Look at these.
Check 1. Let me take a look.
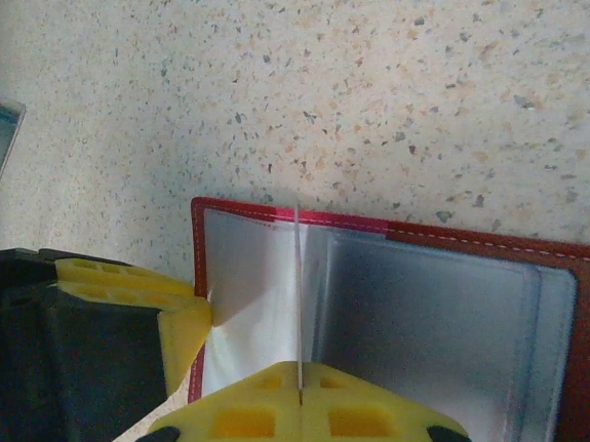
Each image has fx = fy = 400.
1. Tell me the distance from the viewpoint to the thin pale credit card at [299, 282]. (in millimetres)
137
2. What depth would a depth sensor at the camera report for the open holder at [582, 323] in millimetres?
85
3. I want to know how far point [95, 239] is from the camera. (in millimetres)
283
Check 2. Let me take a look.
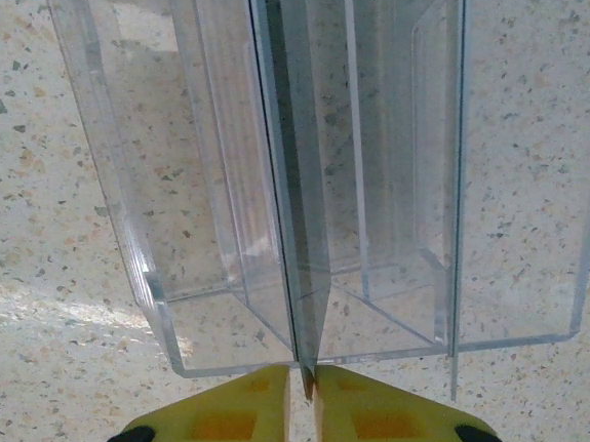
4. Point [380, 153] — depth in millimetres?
139
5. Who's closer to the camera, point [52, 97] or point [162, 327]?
point [52, 97]
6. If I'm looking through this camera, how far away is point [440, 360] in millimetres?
175
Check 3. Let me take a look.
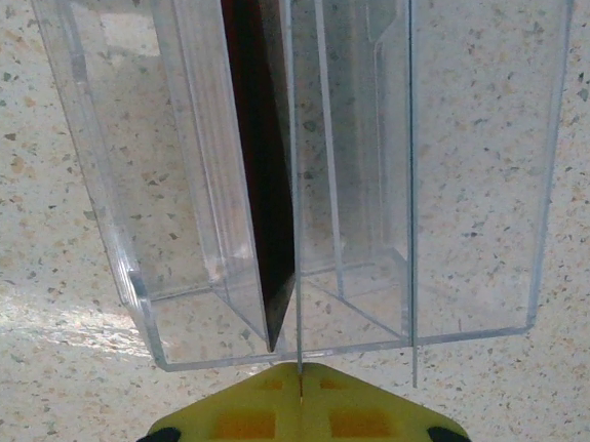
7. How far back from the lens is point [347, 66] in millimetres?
137
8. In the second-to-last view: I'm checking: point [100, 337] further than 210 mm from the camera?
no
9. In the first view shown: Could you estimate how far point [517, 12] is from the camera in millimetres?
96
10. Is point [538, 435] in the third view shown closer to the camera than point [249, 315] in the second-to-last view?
no
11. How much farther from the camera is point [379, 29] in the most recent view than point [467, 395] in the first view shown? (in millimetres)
31
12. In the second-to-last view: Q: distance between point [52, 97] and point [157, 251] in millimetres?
56
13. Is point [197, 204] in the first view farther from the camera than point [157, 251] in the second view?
yes
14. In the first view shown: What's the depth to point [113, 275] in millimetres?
168
